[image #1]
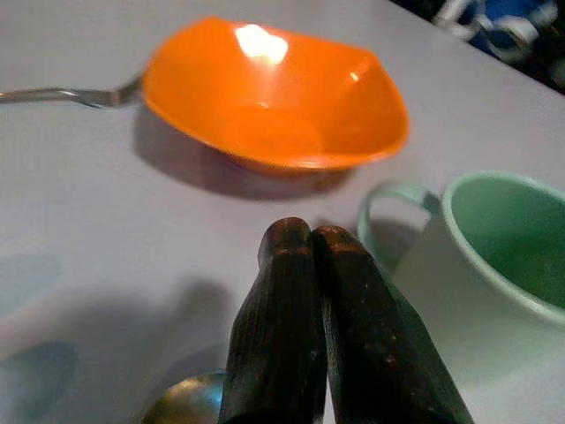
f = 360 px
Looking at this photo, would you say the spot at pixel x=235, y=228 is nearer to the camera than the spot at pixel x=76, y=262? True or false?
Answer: False.
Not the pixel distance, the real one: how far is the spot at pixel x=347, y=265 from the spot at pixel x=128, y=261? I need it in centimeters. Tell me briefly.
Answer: Close to 16.6 centimeters.
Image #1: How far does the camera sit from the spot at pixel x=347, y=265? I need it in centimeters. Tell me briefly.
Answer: Close to 7.3 centimeters.
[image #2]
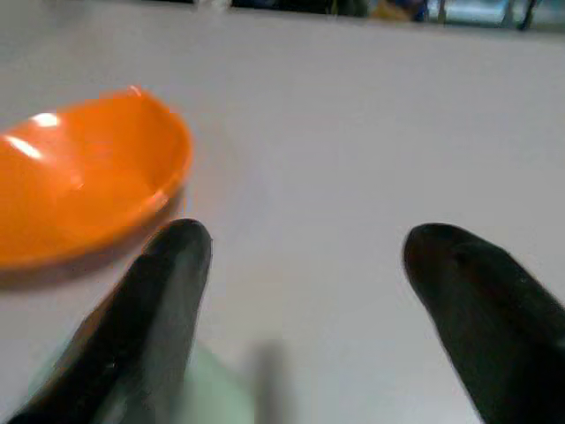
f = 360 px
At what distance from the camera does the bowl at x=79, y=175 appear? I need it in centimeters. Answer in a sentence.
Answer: The camera is 32.9 centimeters from the bowl at x=79, y=175.
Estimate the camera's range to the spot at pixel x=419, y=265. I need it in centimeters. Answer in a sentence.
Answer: That's 9.7 centimeters.
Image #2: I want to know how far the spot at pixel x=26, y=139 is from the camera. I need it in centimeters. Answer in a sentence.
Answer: It's about 31.4 centimeters away.
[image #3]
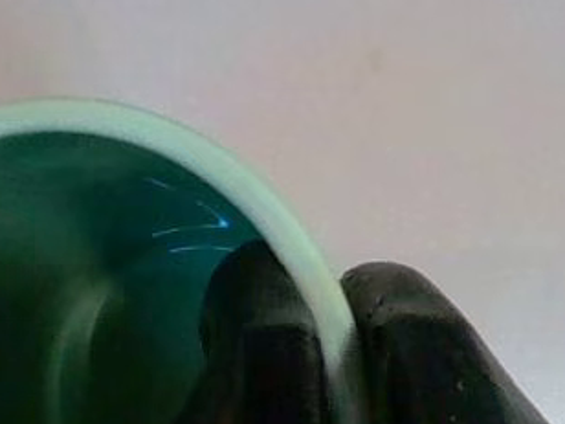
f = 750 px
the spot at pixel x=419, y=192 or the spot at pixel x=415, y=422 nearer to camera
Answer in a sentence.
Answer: The spot at pixel x=415, y=422 is the nearer one.
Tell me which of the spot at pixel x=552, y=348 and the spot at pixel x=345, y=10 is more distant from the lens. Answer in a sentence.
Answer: The spot at pixel x=345, y=10 is the more distant one.
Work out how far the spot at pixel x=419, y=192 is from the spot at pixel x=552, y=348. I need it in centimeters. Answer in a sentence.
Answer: It comes to 4.9 centimeters.
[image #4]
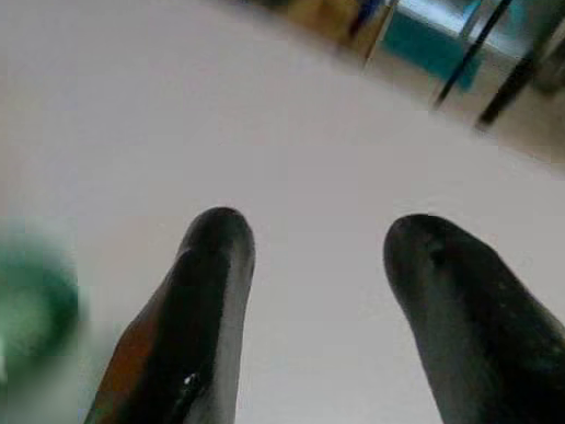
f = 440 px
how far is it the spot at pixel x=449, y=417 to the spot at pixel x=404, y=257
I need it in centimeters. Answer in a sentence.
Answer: The distance is about 3.2 centimeters.
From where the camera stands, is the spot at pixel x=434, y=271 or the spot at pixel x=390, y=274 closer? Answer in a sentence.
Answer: The spot at pixel x=434, y=271 is closer.
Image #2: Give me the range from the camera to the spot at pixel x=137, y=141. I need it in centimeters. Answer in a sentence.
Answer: I'd say 32.6 centimeters.
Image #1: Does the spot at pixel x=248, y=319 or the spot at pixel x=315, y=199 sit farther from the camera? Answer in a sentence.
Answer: The spot at pixel x=315, y=199 is further.
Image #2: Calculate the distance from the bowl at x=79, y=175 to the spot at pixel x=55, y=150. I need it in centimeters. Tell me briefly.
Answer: Straight line: 3.0 centimeters.
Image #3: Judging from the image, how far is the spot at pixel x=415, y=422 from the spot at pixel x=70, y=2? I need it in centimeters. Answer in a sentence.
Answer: My estimate is 18.0 centimeters.
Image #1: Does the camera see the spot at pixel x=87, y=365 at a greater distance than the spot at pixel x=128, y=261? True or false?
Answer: False.
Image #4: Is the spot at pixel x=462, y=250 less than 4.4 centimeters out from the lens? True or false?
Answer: False.
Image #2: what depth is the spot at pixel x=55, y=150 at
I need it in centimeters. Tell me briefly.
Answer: Roughly 32.3 centimeters.
